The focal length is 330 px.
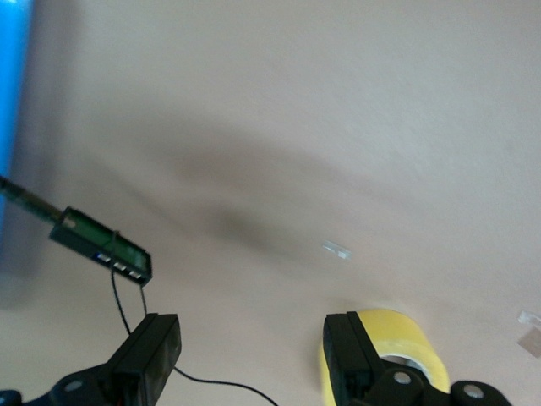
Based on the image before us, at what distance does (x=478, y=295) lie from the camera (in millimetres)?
317

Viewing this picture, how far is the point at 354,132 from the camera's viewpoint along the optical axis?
28.7 cm

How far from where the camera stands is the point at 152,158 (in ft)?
0.986

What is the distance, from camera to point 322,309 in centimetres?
32.9

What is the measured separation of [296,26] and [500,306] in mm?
324

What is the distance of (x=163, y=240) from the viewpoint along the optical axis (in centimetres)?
31.9

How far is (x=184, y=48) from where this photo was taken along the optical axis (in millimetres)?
277

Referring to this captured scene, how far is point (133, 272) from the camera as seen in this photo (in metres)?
0.250

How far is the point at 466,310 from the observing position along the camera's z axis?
0.322 meters

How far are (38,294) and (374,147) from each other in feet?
1.209

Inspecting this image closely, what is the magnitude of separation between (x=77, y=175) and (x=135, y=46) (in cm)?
13.0

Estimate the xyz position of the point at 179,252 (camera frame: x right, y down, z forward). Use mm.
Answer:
(-92, 45, 322)

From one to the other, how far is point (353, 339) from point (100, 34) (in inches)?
12.01

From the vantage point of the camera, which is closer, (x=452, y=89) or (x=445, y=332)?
(x=452, y=89)

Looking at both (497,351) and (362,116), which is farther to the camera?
(497,351)

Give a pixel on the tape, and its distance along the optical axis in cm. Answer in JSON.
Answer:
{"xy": [407, 342], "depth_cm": 28.7}

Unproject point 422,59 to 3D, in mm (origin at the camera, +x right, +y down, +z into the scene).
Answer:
(124, -122, 271)
